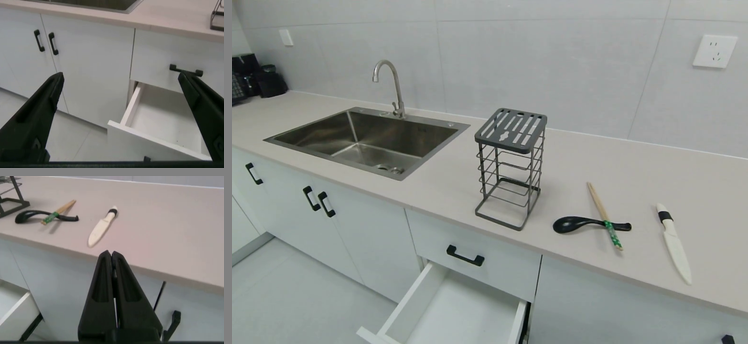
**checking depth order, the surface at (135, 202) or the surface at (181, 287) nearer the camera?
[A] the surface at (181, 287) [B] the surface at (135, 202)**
A

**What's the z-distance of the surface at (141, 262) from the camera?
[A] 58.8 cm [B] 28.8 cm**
B

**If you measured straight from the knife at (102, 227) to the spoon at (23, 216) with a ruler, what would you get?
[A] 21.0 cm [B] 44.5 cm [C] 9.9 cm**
A

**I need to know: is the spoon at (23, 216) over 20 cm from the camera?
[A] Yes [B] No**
A

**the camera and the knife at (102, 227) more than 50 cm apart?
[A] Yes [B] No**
B

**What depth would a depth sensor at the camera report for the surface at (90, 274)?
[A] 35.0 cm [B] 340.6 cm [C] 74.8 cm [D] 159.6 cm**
A

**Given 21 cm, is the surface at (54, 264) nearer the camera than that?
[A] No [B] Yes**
A

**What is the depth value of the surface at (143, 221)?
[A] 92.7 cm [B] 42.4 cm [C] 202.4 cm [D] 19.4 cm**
B

